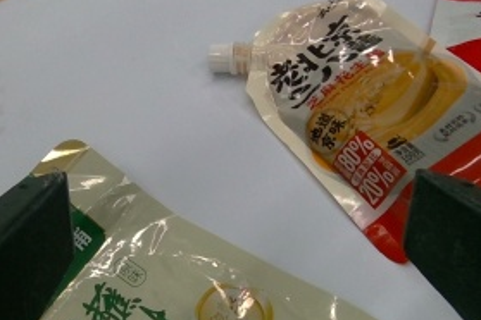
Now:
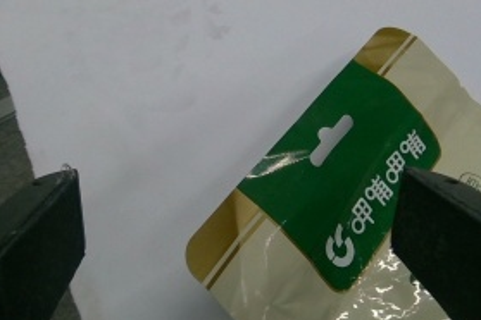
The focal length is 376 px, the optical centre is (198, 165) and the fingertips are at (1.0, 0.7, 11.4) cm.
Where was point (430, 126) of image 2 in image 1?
[95, 221]
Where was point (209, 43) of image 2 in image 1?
out of view
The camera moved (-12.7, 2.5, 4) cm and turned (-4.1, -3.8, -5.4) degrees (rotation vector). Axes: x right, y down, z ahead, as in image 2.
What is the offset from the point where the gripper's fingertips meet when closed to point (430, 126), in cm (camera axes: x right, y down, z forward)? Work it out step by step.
Same point in image 1: (95, 221)
Lens distortion: small
Without the rotation = (95, 221) rotated by (4.1, 3.8, 5.4) degrees = (119, 185)
Parallax in x = 119 - 430 = -311 px
Pixels from centre = 119 - 198 = -79 px
Depth = (focal length * move right - pixels from centre * move ahead) / parallax = (376 * (-12.7) - (-79) * 4) / (-311) = (-4775.2 - (-316)) / (-311) = -4459.2 / (-311) = 14.3 cm
Right of the camera = (x - centre x) * depth / focal length = (430 - 198) * 14.3 / 376 = 8.8 cm
Down from the camera = (y - centre y) * depth / focal length = (126 - 165) * 14.3 / 376 = -1.5 cm
Offset = (right, down, depth) - fingertips = (8.8, -1.5, 14.3) - (1.0, 0.7, 11.4) = (7.8, -2.2, 2.9) cm
Would closing now pinch that exact spot? no
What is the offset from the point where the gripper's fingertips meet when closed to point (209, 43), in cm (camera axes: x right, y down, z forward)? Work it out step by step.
Same point in image 1: out of view, so can't triangulate
Depth: about 20.8 cm
Right of the camera = (x - centre x) * depth / focal length = (209 - 198) * 20.8 / 376 = 0.6 cm
Down from the camera = (y - centre y) * depth / focal length = (43 - 165) * 20.8 / 376 = -6.7 cm
Offset = (right, down, depth) - fingertips = (0.6, -6.7, 20.8) - (1.0, 0.7, 11.4) = (-0.4, -7.4, 9.4) cm
Would closing now pinch that exact spot? no
